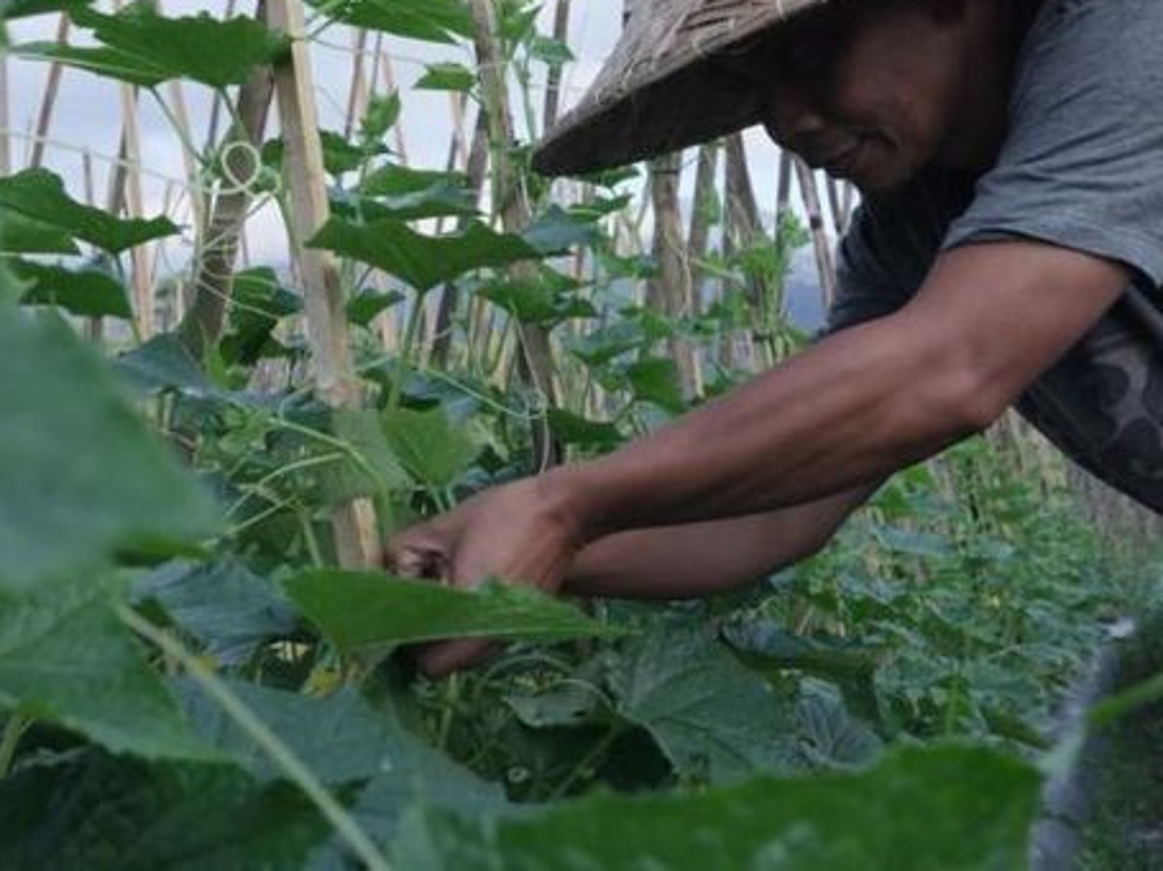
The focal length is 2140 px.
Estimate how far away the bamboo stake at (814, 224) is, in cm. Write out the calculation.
Opposite edges: (802, 160), (831, 303)
True size ≈ 28.5 cm
Apparent size = sqrt((831 - 802)^2 + (303 - 160)^2) = 146 px
Depth = focal length * true size / apparent size = 2140 * 28.5 / 146 = 417.7 cm
